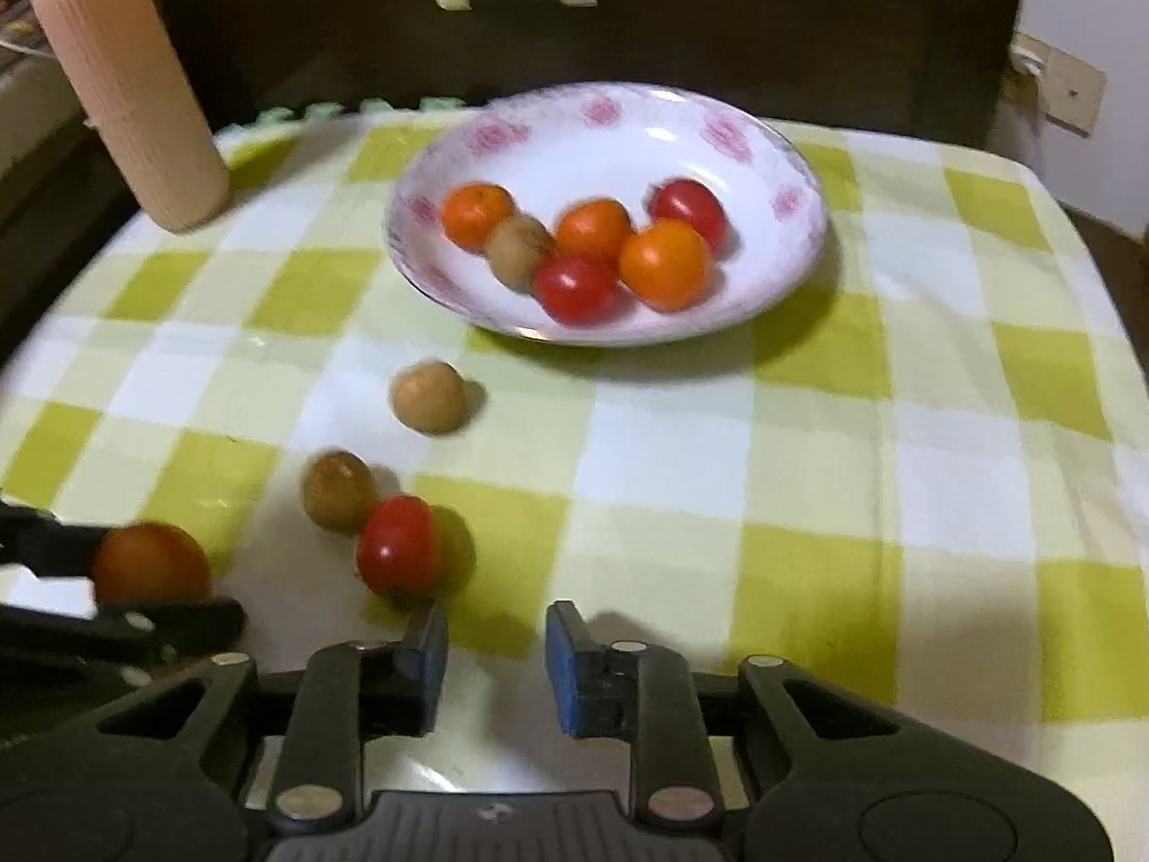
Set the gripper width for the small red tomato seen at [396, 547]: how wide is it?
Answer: 2.4 centimeters.
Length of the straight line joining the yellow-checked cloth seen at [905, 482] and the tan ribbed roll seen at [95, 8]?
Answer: 40.3 centimeters.
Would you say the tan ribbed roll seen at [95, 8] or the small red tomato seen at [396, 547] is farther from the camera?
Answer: The tan ribbed roll.
